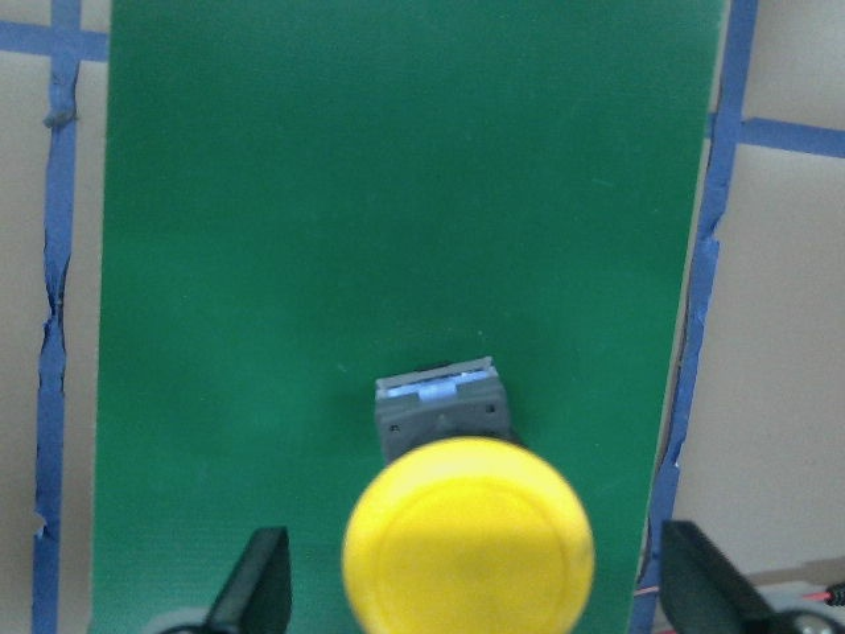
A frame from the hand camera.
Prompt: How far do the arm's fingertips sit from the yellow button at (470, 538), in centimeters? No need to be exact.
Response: About 4 centimeters.

